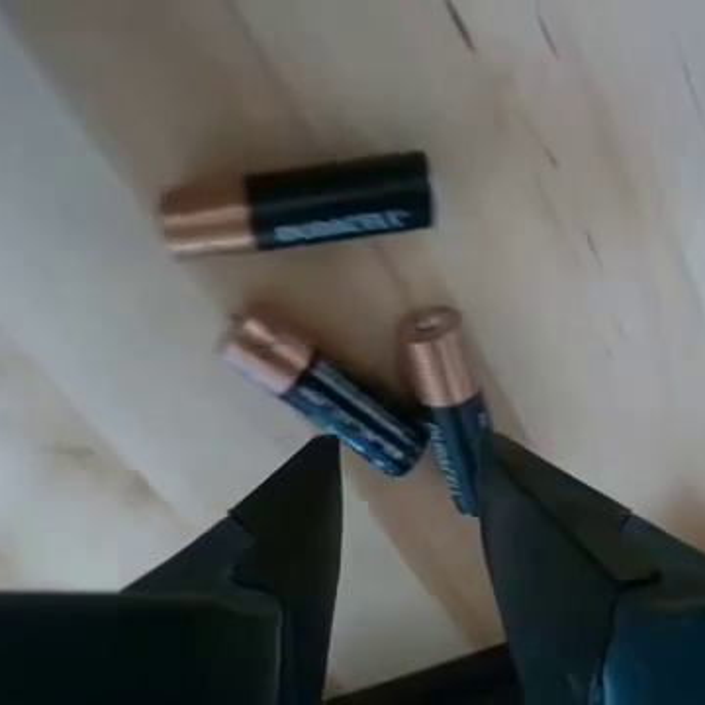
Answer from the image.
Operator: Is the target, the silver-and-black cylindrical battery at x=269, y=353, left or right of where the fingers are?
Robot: left
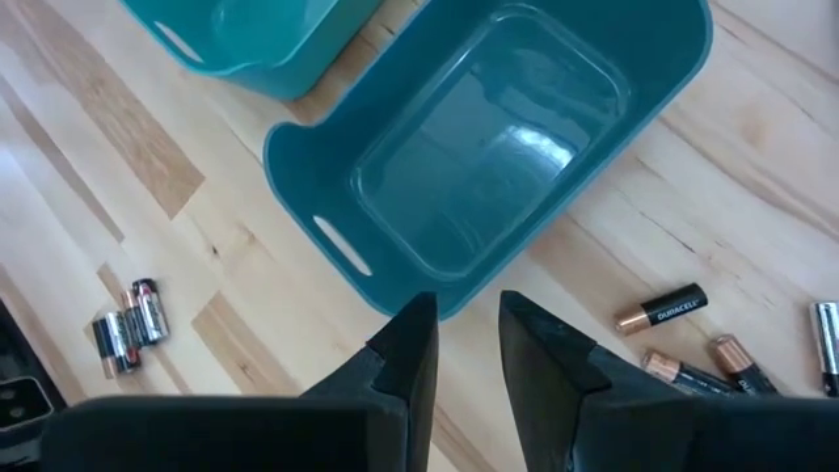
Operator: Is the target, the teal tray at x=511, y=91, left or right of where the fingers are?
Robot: right
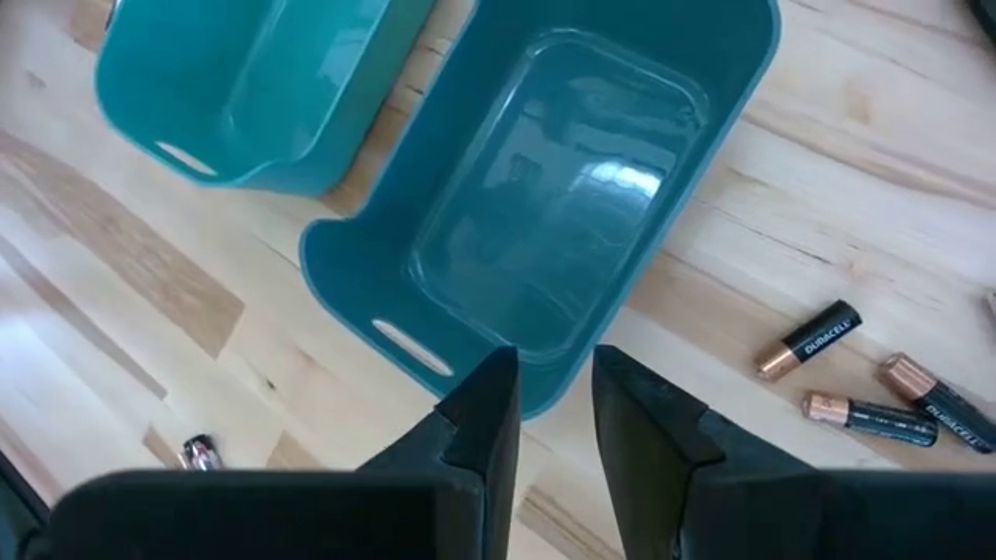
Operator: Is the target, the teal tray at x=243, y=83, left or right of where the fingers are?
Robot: left
